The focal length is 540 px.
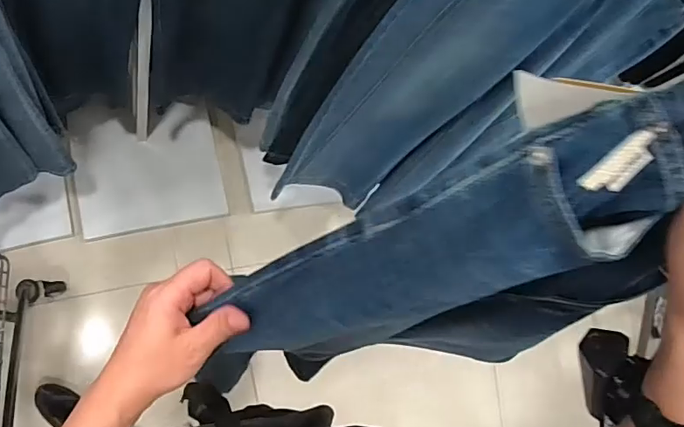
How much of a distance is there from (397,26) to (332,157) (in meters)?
0.440

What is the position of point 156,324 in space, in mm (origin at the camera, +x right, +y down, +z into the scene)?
(-130, 77, 354)

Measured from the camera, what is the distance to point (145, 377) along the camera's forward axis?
346mm

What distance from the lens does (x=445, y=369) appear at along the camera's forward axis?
1662mm

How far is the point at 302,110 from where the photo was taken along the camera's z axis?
103.1 cm

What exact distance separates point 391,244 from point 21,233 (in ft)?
4.267

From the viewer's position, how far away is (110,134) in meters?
1.413

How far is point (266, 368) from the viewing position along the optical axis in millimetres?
1417

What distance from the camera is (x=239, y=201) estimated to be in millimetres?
1539

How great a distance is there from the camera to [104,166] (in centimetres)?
138.8

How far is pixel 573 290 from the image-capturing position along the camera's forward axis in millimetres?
370

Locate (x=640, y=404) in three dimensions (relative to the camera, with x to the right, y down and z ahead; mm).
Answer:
(196, 105, 288)

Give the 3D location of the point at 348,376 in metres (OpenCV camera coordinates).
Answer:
(0.026, 0.471, 1.514)

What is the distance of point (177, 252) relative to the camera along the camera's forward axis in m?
1.436

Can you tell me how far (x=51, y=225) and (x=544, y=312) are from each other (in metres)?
1.290
